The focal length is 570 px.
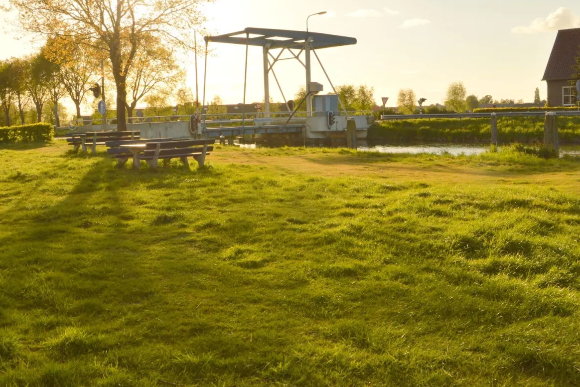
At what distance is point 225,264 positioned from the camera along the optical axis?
5.80m

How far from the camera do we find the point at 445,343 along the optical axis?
402 centimetres

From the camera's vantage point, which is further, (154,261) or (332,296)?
(154,261)

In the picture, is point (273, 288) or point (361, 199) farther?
point (361, 199)

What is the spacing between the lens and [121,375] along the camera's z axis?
354 centimetres

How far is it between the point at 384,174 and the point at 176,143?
4654 millimetres

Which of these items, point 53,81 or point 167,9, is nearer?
point 167,9

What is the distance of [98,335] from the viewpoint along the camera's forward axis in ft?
13.5

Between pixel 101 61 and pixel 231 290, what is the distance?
888 inches

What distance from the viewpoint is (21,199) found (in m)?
9.75

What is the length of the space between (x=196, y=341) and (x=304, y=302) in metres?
1.05

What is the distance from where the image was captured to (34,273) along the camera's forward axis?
217 inches

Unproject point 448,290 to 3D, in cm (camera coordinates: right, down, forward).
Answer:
(137, 84, 496)

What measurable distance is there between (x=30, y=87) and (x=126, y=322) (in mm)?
63047

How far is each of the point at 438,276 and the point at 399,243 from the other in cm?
100

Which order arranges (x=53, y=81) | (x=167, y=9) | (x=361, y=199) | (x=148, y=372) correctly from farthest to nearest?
(x=53, y=81) → (x=167, y=9) → (x=361, y=199) → (x=148, y=372)

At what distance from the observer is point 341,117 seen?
33306 mm

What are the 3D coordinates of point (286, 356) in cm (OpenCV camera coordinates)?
(-2, 107, 379)

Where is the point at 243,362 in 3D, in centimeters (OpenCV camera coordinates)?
(-30, 109, 375)

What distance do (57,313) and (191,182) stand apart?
246 inches

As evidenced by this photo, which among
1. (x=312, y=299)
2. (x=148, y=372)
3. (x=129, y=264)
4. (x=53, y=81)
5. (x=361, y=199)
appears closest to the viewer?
(x=148, y=372)

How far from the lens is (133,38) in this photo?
841 inches

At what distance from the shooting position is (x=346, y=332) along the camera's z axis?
13.8ft
